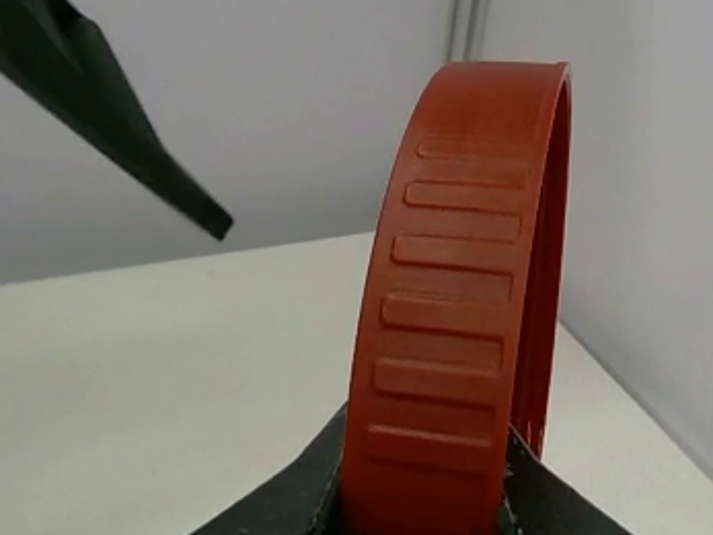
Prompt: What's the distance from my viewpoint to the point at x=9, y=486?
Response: 56.5 centimetres

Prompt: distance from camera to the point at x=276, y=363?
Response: 69.4 centimetres

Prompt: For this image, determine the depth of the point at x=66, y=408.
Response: 63.3 centimetres

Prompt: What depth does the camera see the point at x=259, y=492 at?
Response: 10.1 centimetres

